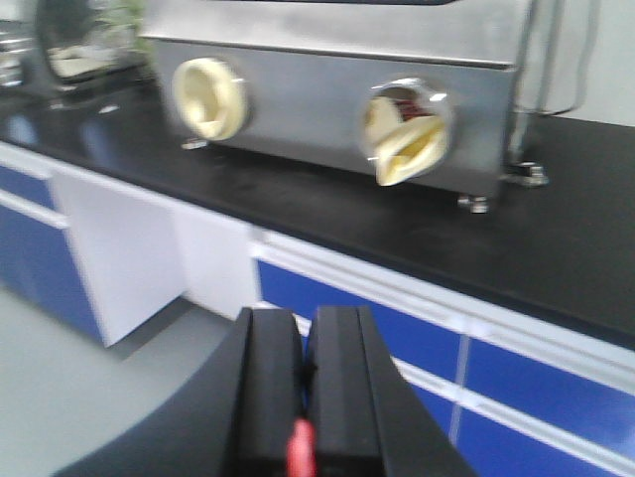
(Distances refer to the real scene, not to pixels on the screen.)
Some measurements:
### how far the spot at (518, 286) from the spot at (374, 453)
around 59.8 cm

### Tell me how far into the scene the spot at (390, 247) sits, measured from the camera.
around 69.8 cm

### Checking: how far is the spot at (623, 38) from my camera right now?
around 101.8 cm

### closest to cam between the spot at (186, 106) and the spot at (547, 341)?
the spot at (547, 341)

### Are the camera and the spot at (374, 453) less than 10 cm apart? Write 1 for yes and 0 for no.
1

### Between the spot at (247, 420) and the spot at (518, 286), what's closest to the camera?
the spot at (247, 420)

